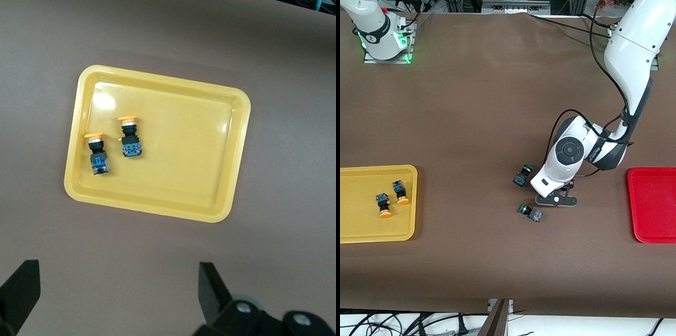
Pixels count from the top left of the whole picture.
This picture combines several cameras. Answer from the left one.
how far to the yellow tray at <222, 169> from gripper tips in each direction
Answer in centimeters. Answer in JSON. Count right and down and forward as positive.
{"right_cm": 18.3, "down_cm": -1.5, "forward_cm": 39.1}
